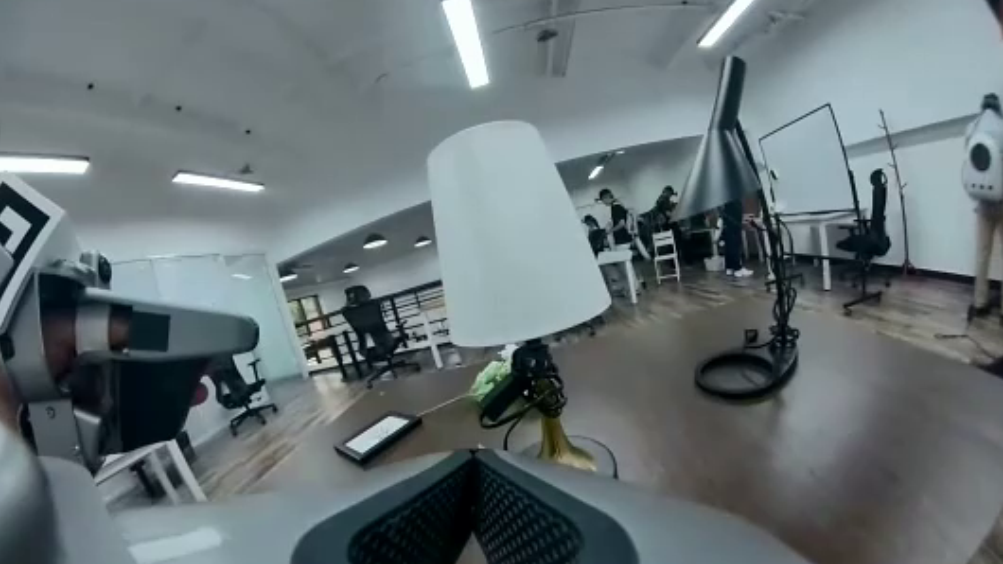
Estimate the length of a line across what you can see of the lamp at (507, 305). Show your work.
Real size ≈ 12.2 cm
Opposite edges: (449, 315), (606, 289)
Apparent size = √((606 - 449)² + (315 - 289)²) = 159 px
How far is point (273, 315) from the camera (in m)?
4.134
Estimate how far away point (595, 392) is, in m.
0.469
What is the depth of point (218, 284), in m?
3.125
